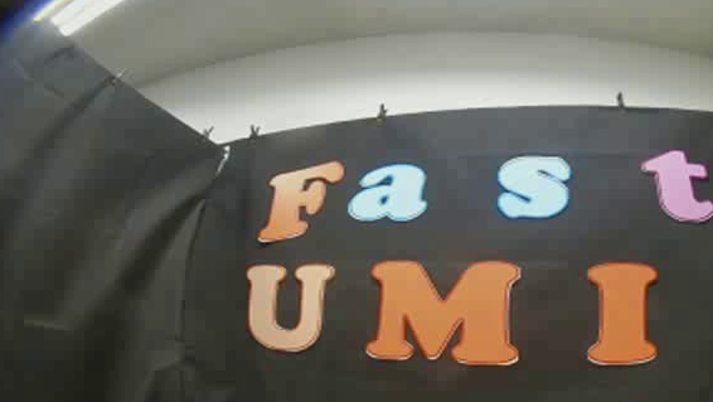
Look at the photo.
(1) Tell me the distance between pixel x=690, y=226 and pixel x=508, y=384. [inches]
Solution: Around 22.4 in
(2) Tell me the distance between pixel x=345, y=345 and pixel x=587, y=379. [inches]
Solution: Around 21.1 in
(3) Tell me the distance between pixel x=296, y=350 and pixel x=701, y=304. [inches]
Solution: Around 36.7 in
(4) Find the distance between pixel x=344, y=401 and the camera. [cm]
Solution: Around 83.2 cm
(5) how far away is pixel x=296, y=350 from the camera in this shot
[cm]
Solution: Around 93.5 cm
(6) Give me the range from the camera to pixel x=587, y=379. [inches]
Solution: Around 25.0 in
